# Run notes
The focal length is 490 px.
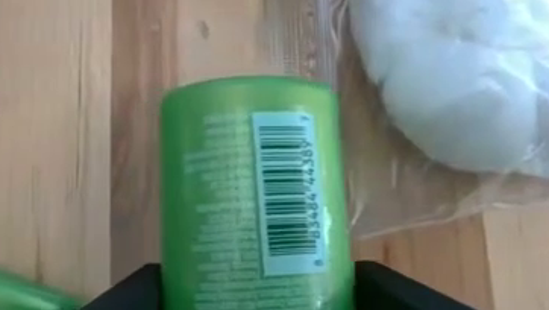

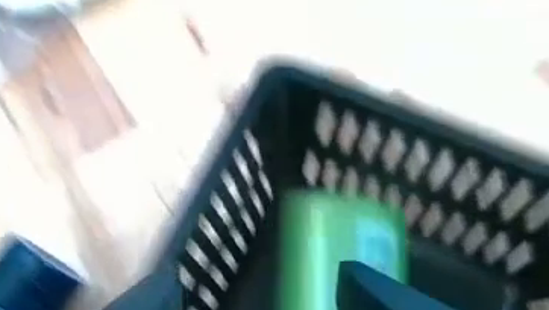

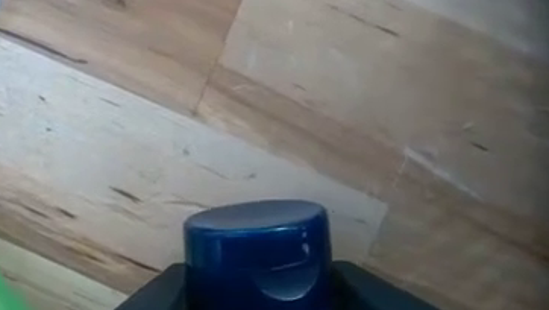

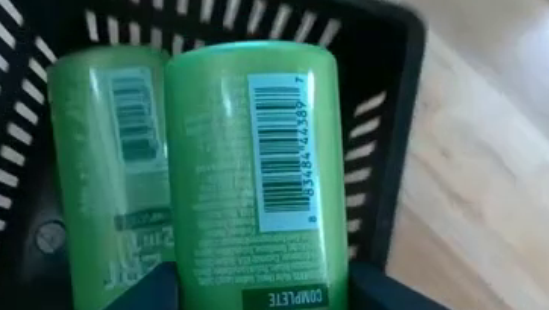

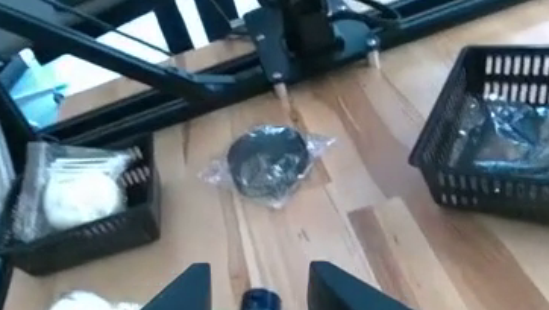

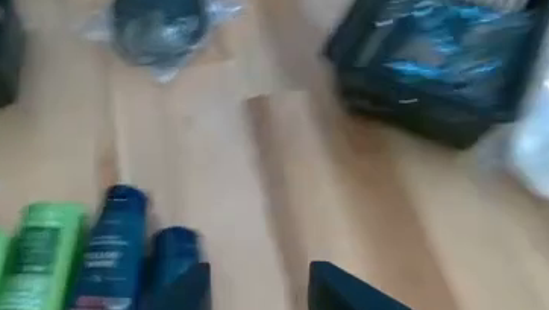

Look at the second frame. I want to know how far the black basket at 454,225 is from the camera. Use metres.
0.157
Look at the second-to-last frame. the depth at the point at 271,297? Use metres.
0.325
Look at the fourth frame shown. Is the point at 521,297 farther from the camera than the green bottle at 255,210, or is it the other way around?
point at 521,297
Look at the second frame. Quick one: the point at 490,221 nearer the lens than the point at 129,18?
Yes.
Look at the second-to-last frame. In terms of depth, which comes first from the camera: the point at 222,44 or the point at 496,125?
point at 496,125
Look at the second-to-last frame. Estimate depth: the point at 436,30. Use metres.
0.580
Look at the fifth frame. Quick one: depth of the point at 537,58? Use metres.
0.422
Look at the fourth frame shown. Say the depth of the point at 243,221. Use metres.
0.087
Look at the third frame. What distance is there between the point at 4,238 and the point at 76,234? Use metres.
0.017
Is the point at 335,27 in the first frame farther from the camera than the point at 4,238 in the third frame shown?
Yes.
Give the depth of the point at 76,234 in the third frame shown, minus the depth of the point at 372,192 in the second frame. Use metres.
-0.049
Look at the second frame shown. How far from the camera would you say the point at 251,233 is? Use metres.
0.153
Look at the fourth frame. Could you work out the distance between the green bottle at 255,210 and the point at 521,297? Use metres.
0.133
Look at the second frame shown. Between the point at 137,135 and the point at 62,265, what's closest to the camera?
point at 62,265
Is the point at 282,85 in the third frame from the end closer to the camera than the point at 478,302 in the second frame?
Yes.
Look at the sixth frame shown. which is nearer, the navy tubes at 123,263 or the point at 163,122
navy tubes at 123,263
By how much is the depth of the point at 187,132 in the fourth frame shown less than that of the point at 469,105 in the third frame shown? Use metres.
0.025
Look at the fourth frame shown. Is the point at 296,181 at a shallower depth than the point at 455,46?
Yes.
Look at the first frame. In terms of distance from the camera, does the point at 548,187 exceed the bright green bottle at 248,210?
Yes.
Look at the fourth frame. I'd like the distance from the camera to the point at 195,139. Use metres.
0.092
